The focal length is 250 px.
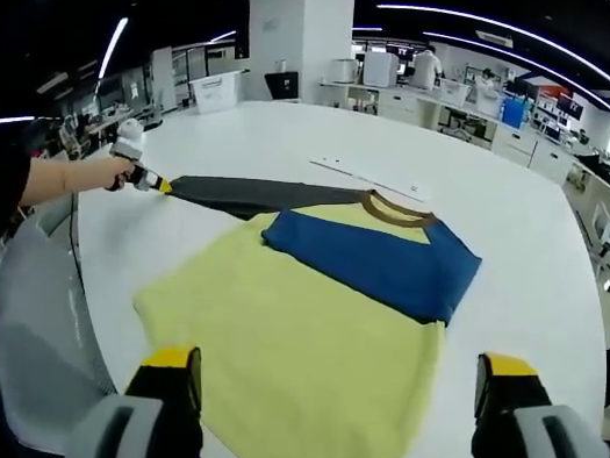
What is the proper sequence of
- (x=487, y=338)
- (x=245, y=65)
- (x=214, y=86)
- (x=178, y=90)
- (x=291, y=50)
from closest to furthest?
1. (x=487, y=338)
2. (x=214, y=86)
3. (x=291, y=50)
4. (x=245, y=65)
5. (x=178, y=90)

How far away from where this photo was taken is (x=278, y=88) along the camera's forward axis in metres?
2.376

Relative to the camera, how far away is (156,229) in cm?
40.3

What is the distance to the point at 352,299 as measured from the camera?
0.272 meters

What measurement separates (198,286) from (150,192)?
37.5cm

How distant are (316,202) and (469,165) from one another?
0.506 metres

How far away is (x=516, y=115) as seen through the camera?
4.482 feet

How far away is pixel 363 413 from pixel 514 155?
2282 mm

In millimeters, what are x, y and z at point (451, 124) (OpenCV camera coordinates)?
(2561, -1927, 3551)

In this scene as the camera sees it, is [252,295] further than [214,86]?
No

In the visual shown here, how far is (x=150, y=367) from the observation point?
0.073 m

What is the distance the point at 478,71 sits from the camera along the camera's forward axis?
13.313 feet

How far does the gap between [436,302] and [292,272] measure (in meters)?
0.182

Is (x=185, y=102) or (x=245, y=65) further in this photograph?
(x=185, y=102)

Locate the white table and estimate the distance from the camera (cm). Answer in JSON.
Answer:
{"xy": [511, 231], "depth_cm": 35.1}

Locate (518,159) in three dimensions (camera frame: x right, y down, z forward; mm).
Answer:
(1787, -629, 1434)

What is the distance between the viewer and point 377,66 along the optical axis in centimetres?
194.2

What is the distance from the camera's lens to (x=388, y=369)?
0.202 meters
